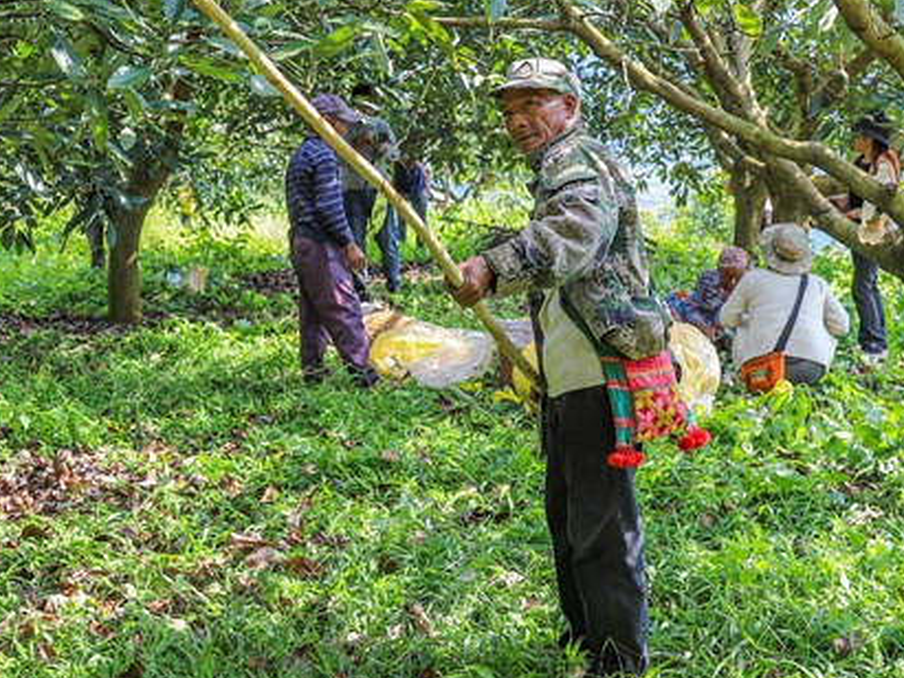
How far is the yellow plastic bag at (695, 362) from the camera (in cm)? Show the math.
Endpoints: (681, 321), (703, 411)
Actual size: about 40.2 cm
Apparent size = sqrt((703 - 681)^2 + (411 - 321)^2) = 93 px
Focal length: about 1160 px
Depth = focal length * actual size / apparent size = 1160 * 40.2 / 93 = 501.4 cm
